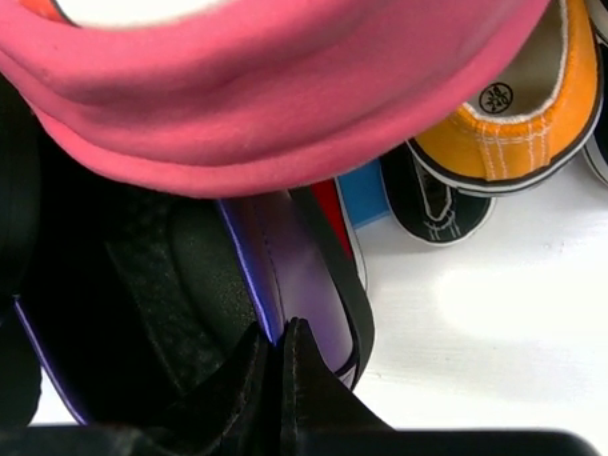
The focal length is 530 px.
the point at x=572, y=247 depth (from camera): 31.8cm.
the point at x=538, y=287 observed depth: 32.2cm.
distance from the point at x=500, y=356 to the point at x=572, y=247: 7.9cm.
the point at x=500, y=356 depth estimate: 32.4cm.
depth to the point at x=364, y=326: 21.4cm.
